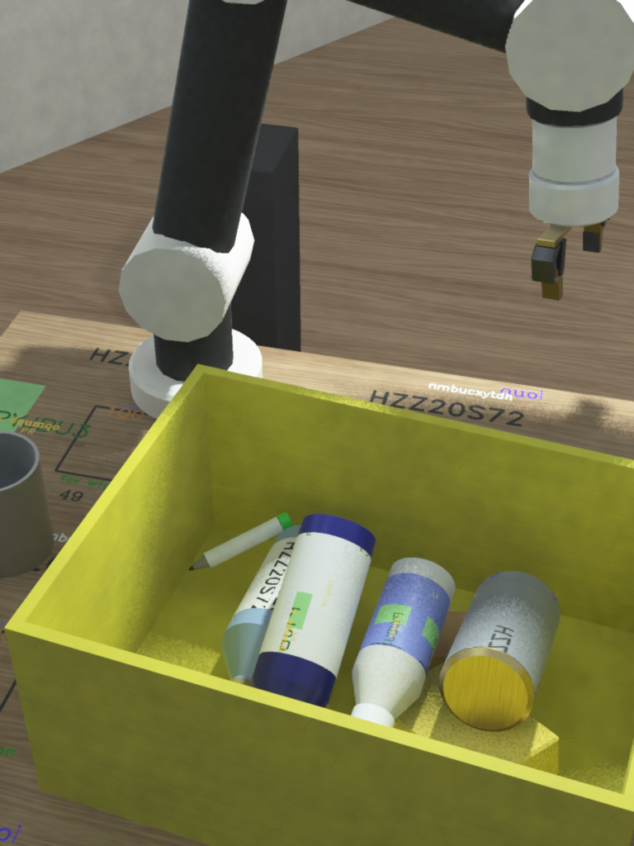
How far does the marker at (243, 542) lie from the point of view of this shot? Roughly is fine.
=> The marker at (243, 542) sits about 1.06 metres away.
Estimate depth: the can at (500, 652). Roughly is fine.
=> Close to 0.88 metres.
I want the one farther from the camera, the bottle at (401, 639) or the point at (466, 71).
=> That's the point at (466, 71).
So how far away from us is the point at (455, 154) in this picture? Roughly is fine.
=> About 3.58 metres from the camera.
